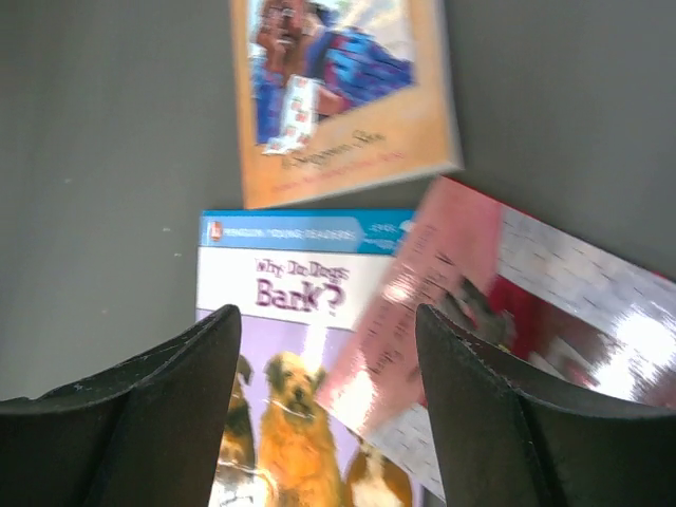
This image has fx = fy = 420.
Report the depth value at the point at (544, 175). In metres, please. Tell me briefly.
The point at (544, 175) lies at roughly 0.181 m from the camera.
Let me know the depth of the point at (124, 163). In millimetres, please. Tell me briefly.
The point at (124, 163) lies at roughly 313 mm from the camera.
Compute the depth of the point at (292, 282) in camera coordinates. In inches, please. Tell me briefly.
The point at (292, 282) lies at roughly 9.3 in from the camera.
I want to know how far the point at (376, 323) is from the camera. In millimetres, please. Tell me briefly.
The z-distance from the camera to the point at (376, 323) is 205 mm.
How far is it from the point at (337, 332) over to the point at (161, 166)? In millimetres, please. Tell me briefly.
A string stretched from the point at (337, 332) to the point at (161, 166) would measure 179 mm.
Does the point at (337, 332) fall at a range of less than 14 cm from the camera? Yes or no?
No.
